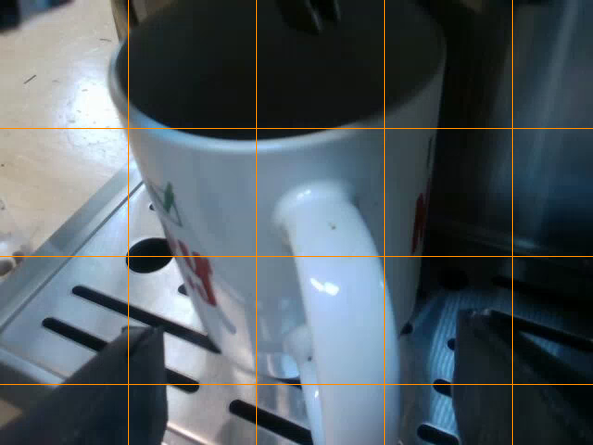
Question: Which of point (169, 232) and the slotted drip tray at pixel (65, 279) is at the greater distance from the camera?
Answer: the slotted drip tray at pixel (65, 279)

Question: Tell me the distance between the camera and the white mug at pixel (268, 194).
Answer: 12.0 centimetres

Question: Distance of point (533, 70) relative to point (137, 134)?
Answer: 11.2 centimetres

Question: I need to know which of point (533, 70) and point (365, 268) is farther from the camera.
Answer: point (533, 70)

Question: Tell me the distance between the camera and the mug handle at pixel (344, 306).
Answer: 10.6 centimetres

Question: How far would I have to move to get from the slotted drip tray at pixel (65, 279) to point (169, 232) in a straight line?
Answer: 9.3 centimetres

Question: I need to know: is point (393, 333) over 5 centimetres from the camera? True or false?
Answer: true

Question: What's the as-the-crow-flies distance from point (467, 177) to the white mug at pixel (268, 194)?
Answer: 10.2 centimetres

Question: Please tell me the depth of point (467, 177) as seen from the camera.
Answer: 19.8 centimetres

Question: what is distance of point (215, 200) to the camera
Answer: 12.3 centimetres

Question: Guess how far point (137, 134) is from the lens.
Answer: 12.3 centimetres

